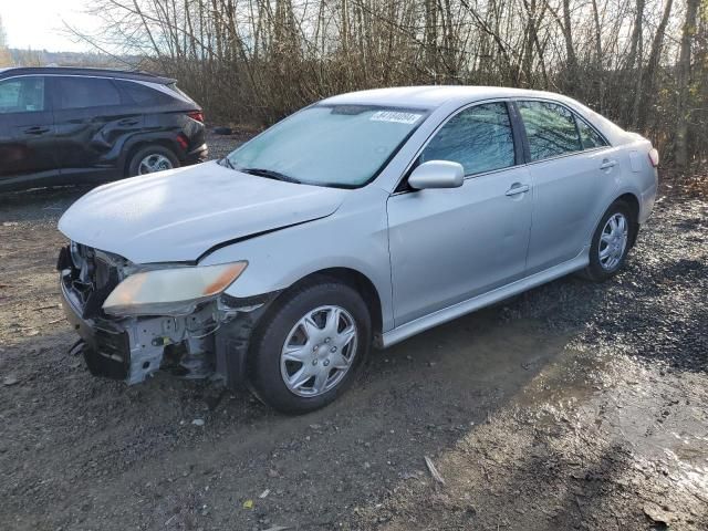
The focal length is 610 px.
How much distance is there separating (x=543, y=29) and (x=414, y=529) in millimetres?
9275

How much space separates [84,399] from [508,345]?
8.67 feet

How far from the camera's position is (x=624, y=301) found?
15.6 feet

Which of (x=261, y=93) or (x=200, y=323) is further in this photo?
(x=261, y=93)

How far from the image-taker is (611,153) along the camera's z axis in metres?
4.82

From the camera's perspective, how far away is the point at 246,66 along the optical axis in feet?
49.1

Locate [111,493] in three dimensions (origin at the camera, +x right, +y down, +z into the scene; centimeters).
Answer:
(-107, 101, 269)

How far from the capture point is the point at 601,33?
32.7ft

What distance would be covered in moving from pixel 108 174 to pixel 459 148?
5.58 metres

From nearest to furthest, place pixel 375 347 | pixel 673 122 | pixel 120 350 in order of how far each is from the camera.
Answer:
pixel 120 350 → pixel 375 347 → pixel 673 122

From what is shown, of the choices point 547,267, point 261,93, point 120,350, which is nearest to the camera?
point 120,350

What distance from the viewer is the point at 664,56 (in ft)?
31.3

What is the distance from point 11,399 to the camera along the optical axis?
3398 millimetres

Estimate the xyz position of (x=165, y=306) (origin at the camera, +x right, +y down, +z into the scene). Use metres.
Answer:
(-0.86, 0.19, 2.77)

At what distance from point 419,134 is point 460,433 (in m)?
1.70

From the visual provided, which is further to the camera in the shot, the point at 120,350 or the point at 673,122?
the point at 673,122

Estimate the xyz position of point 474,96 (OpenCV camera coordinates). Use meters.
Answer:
(0.78, -1.10, 3.96)

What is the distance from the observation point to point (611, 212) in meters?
4.90

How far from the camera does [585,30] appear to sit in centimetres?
1000

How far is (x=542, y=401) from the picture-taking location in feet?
11.3

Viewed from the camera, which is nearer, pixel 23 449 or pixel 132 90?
pixel 23 449

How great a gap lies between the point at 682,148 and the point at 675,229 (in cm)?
334

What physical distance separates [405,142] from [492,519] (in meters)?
2.06
